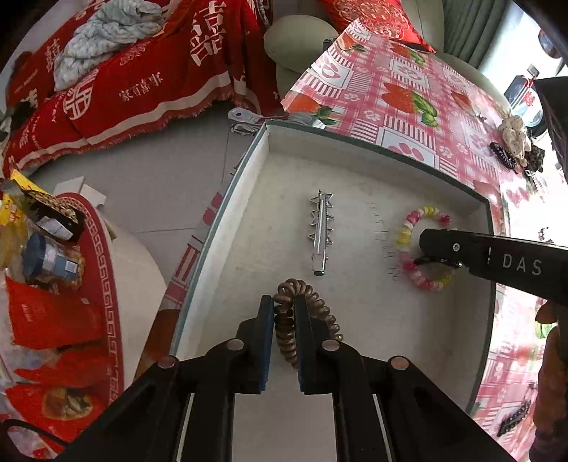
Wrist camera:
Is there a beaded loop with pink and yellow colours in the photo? Yes, a pink and yellow beaded loop is visible.
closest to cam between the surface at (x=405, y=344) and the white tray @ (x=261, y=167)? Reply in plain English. Going with the surface at (x=405, y=344).
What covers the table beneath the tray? A pink patterned tablecloth with strawberries
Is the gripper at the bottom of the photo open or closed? The gripper is partly open, with a gap between its two fingers.
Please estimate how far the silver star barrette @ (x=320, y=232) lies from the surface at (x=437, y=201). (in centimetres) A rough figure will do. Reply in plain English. Best guess: 12 cm.
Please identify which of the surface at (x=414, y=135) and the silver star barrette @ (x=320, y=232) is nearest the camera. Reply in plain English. Going with the silver star barrette @ (x=320, y=232).
